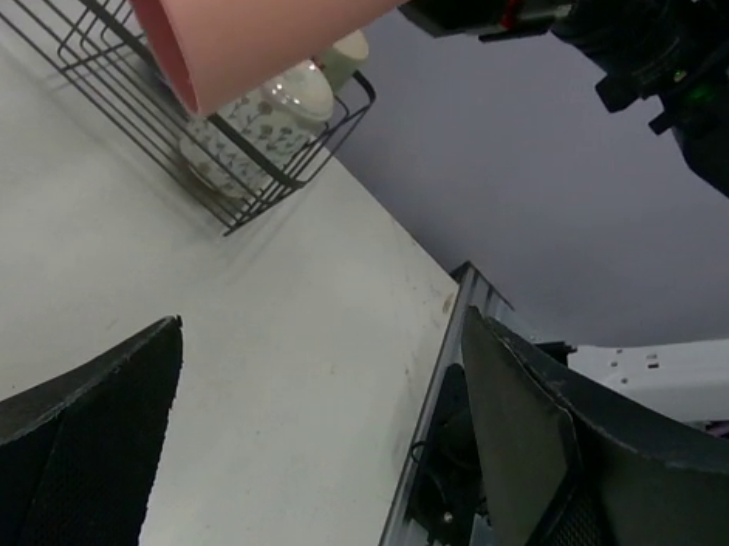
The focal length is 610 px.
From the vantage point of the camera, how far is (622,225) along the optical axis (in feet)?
2.472

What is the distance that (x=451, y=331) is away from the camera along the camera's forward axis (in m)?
0.726

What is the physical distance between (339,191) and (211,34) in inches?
20.12

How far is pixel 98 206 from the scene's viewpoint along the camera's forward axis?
47.1cm

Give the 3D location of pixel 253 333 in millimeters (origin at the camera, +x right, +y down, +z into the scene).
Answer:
(-96, 52, 518)

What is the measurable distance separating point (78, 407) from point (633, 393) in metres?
0.475

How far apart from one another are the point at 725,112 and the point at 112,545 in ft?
1.157

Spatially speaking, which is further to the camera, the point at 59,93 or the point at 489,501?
the point at 59,93

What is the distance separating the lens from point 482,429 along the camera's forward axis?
0.431 ft

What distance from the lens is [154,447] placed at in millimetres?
131

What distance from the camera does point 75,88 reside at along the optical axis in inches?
20.24

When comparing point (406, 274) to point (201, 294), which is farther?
point (406, 274)

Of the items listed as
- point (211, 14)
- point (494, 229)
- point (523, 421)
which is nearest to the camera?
point (523, 421)

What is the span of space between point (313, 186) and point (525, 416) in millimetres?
609

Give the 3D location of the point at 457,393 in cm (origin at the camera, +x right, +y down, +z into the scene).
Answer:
(9.8, 12.8, 64.5)

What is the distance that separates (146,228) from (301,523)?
26.4 cm

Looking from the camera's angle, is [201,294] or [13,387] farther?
[201,294]

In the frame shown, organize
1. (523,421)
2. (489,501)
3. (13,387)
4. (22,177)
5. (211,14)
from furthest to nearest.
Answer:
(22,177) → (13,387) → (211,14) → (489,501) → (523,421)

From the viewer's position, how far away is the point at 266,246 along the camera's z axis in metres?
0.583

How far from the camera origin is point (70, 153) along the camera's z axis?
1.567ft

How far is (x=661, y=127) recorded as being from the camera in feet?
1.150

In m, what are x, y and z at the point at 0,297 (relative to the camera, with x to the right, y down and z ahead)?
(-0.235, 0.016, 0.384)

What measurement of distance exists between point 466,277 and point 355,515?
1.324 ft
